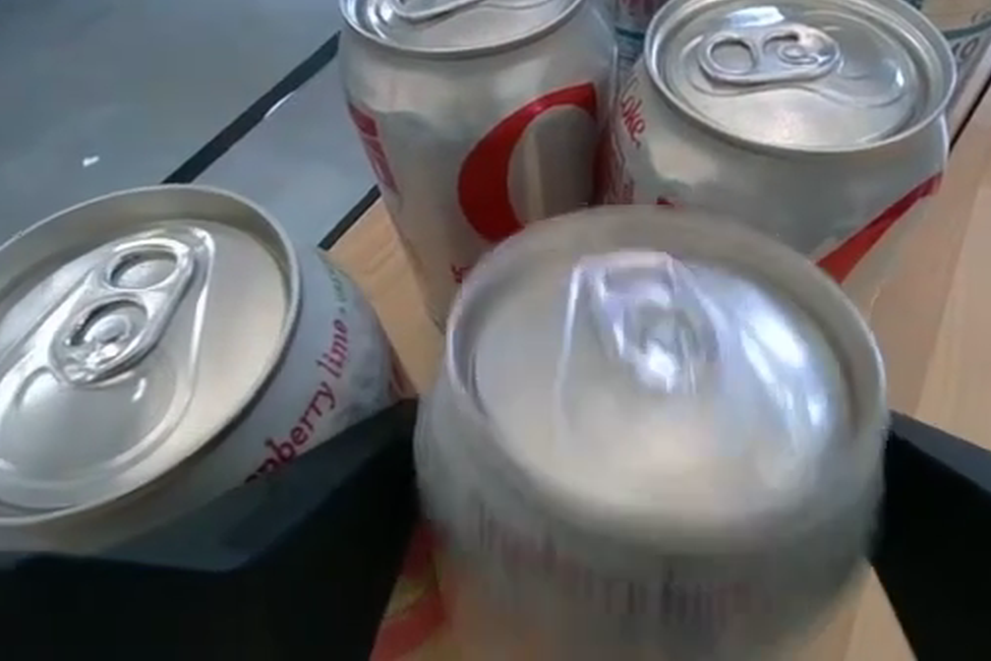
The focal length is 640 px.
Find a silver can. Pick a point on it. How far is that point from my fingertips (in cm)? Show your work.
Where the fingertips would meet: at (621, 425), depth ~ 11.0 cm
Silver can: at (474, 54), depth ~ 12.4 cm
Ahead = object depth - fingertip depth = 12.4 - 11.0 = 1.4 cm
Right of the fingertips ~ -2.7 cm
Down from the fingertips ~ -7.0 cm
Distance = sqrt(ahead**2 + right**2 + down**2) = sqrt(1.4**2 + (-2.7)**2 + (-7.0)**2) = 7.6 cm
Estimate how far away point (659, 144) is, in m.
0.110
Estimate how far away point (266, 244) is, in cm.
9.8
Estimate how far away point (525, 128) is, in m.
0.131
